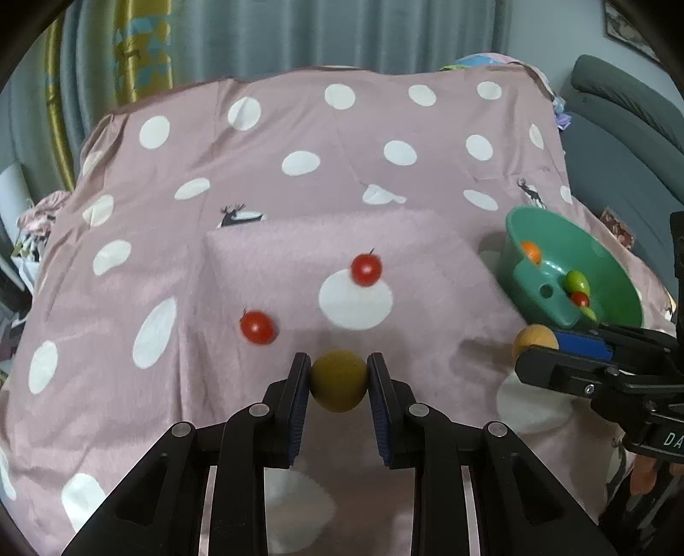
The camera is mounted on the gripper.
**Compute the depth of the pink spotted cloth at x=316, y=168 in camera coordinates. I need it in mm.**
423

**Which one's further back, the red tomato at x=257, y=327 or the yellow-green fruit at x=338, y=381?**
red tomato

**need width of the red tomato at x=257, y=327
I need it in mm.**
28

**Next, the distance between the red tomato at x=257, y=327 and the yellow-green fruit at x=338, y=381. I need it in mm.**
111

